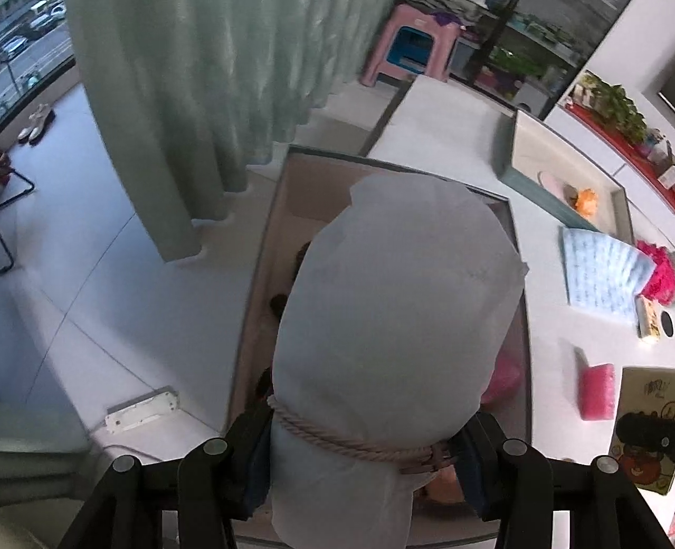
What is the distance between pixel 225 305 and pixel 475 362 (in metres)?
0.853

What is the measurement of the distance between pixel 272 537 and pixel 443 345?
0.146 metres

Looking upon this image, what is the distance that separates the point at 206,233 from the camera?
3.077 feet

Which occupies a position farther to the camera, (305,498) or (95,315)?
(95,315)

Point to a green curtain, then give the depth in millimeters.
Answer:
(215, 72), 582 millimeters

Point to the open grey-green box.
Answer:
(278, 214)

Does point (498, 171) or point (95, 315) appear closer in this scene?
point (498, 171)

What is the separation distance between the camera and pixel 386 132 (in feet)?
1.393

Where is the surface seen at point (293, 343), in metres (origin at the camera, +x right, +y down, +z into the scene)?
(-0.011, 0.017, 0.078)

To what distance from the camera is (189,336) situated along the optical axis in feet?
2.630

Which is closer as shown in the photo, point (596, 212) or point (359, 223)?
point (359, 223)

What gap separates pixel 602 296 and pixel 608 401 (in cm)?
17.4

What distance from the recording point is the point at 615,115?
115.6 cm

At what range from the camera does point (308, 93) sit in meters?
1.064

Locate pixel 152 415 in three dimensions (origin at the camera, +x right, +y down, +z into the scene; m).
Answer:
(-0.480, 0.342, 0.673)

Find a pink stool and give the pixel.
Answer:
(426, 18)

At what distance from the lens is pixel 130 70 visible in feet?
1.215

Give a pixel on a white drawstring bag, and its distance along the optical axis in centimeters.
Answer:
(395, 309), 7.0 centimeters

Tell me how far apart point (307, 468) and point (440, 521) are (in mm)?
200

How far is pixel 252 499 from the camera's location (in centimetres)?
6.4

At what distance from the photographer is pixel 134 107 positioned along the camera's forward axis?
16.99 inches
